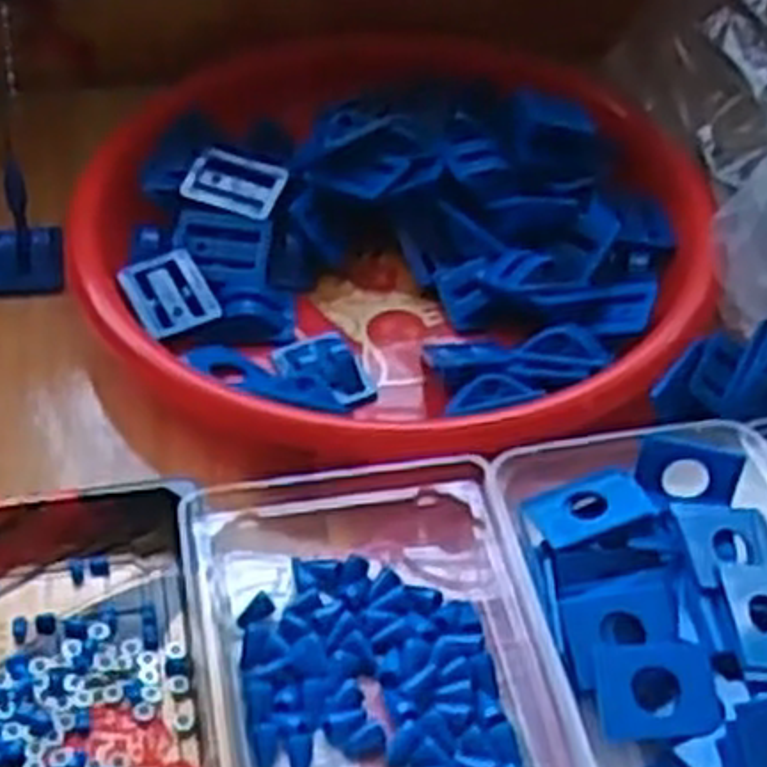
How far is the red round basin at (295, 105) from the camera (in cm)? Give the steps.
Edges: (65, 270), (714, 221)
Physical size ≈ 30.6 cm
Size in pixels = sqrt((714 - 65)^2 + (270 - 221)^2) = 651 px
Focal length ≈ 1340 px
Distance = focal length * physical size / size in pixels = 1340 * 30.6 / 651 = 63.0 cm
